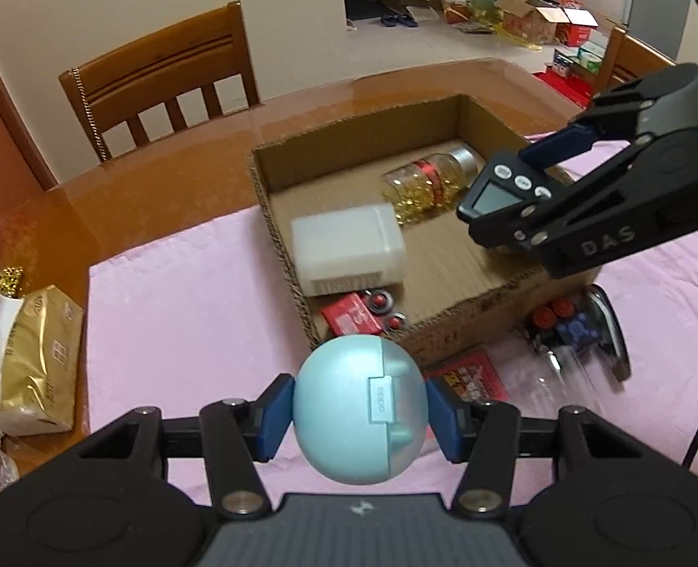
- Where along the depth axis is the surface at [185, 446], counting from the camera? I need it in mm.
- about 94 mm
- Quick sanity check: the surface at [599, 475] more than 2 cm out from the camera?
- yes
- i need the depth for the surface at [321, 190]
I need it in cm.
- about 41.5 cm
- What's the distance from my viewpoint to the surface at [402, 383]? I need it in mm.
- about 138 mm
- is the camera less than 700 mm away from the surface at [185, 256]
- yes
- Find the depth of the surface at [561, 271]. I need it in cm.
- about 14.1 cm
